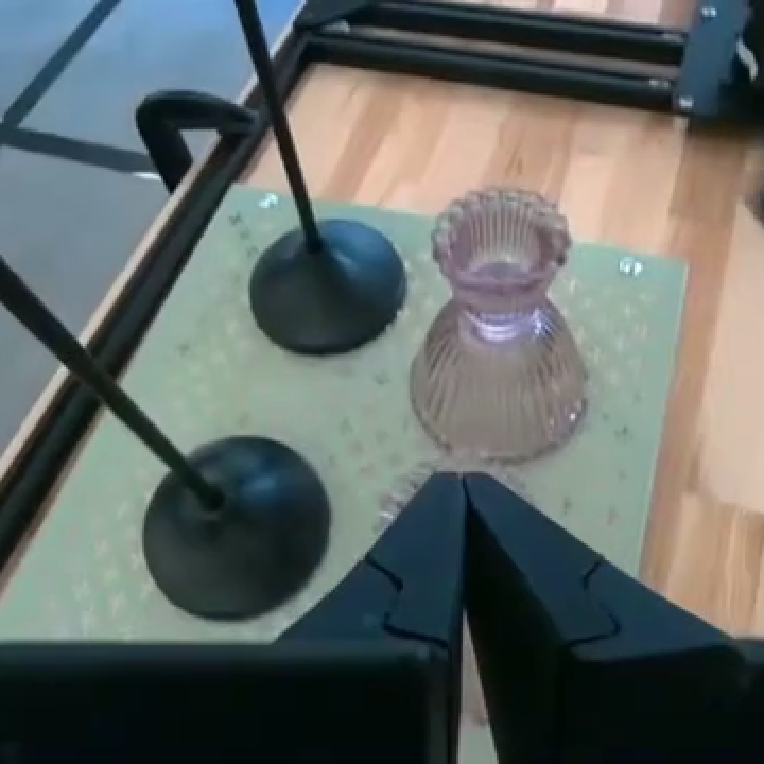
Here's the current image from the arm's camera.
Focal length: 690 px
Question: What distance is there between the black candle stick holders near column 238, row 527 and the pink candle holder near column 497, row 330?
Answer: 11.1 cm

Question: 2.4 cm wide hole, the pink candle holder pass or not
(Y/N)
Answer: N

Question: Let me know the depth of the black candle stick holders.
Answer: 23.7 cm

